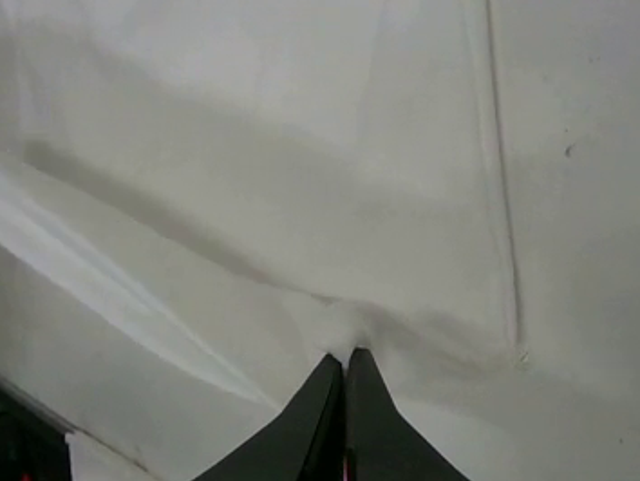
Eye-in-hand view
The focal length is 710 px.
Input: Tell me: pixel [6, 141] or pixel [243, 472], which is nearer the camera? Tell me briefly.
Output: Pixel [243, 472], it seems.
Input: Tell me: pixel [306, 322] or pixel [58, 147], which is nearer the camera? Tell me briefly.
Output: Pixel [306, 322], it seems.
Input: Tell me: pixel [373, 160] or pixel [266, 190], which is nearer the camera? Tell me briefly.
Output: Pixel [373, 160], it seems.
